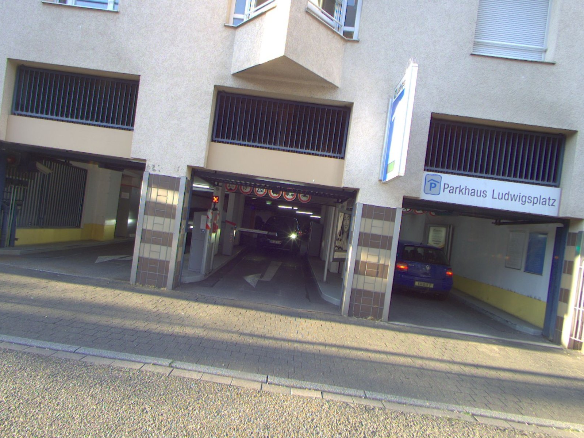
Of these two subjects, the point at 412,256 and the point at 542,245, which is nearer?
the point at 542,245

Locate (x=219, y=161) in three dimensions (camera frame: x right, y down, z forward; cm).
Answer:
(-138, -104, 678)

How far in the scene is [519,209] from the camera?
6839mm

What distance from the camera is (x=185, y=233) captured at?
6.91 m

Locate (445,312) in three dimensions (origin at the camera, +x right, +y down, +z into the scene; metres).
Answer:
(3.53, 2.09, 8.48)

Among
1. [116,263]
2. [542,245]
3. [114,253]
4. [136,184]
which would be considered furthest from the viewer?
[136,184]

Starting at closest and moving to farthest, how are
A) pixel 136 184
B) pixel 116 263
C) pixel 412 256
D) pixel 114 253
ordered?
pixel 116 263 → pixel 114 253 → pixel 412 256 → pixel 136 184

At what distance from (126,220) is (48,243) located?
416 cm

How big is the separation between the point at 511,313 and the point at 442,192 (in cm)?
405

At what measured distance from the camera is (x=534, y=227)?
329 inches

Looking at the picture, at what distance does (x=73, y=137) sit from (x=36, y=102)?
2.57 metres

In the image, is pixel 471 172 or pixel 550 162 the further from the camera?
pixel 471 172

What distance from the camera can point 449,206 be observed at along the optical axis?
710cm

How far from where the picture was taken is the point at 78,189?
12472 mm

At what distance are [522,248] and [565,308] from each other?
2.10 m

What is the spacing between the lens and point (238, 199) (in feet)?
49.9

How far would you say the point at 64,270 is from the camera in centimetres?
697

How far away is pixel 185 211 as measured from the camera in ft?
22.3

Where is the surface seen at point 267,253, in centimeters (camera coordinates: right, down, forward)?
(-106, 143, 1529)

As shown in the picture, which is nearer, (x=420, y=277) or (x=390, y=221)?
(x=390, y=221)

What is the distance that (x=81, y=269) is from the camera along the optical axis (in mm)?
7360

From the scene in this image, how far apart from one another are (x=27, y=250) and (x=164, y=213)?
13.1 feet

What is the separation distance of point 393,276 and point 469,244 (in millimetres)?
5754
